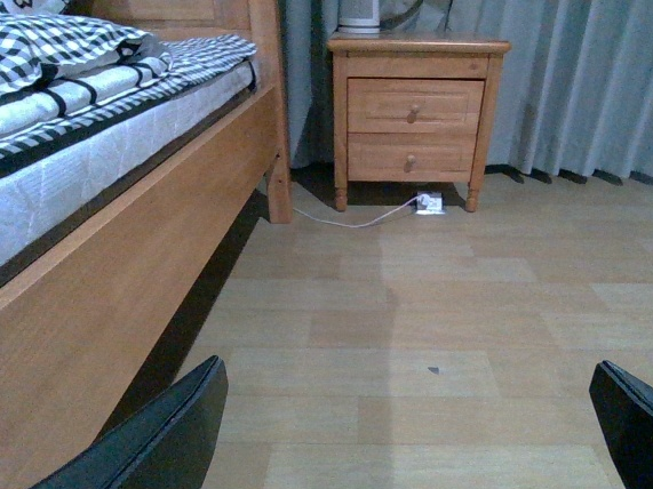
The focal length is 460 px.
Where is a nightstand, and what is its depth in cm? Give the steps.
Pixel: (415, 96)
Endpoints: (334, 121), (492, 121)
Size in the image = 492 - 334 = 158 px
Actual size ≈ 44.5 cm
Distance from the camera = focal length * actual size / size in the image = 460 * 44.5 / 158 = 129.6 cm
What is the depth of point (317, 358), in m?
0.864
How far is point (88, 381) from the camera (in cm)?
41.1
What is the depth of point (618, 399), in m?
0.090
